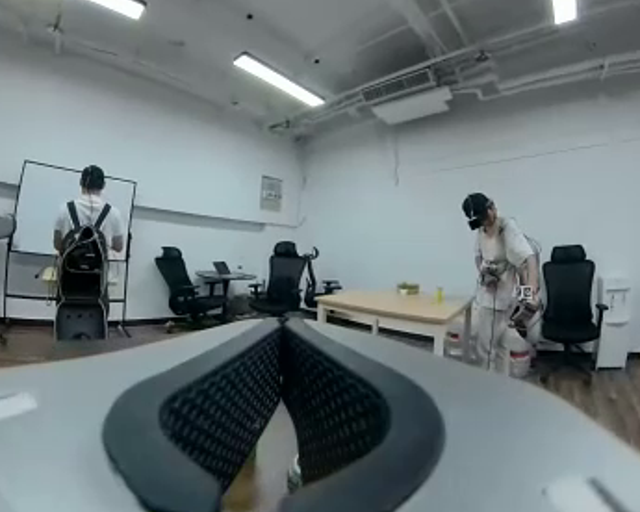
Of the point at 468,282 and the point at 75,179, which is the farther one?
the point at 468,282

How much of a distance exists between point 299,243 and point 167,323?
8.442 ft

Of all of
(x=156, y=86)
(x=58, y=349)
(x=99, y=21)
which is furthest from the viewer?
(x=156, y=86)

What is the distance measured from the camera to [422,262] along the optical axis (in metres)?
3.700

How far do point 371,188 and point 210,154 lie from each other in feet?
8.050

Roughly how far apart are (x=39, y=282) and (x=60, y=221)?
123.7 cm

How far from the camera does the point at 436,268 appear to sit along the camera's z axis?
357.5cm

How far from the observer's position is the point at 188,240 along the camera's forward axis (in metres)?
3.559

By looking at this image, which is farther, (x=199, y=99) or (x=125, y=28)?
(x=199, y=99)

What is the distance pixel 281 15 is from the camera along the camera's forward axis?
2236 millimetres

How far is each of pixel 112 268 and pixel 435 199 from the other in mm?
4033

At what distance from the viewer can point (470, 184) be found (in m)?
3.233

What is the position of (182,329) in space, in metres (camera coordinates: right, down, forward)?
(-1.694, 0.988, 3.343)

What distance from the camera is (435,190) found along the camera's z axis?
352.5 centimetres

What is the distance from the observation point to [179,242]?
11.344 ft

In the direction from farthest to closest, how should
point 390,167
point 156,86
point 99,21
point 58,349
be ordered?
point 390,167, point 156,86, point 99,21, point 58,349

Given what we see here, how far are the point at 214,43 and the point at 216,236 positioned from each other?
8.593ft

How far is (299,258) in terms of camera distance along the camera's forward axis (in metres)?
3.778

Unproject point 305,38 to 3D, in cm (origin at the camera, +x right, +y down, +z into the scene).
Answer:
(-11.8, -249.4, 259.9)

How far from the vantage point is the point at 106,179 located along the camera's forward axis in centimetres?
248.3

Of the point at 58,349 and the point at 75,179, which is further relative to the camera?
the point at 75,179

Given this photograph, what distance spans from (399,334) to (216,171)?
3494mm

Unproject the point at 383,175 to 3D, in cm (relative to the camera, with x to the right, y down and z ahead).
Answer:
(95.4, -116.4, 400.1)
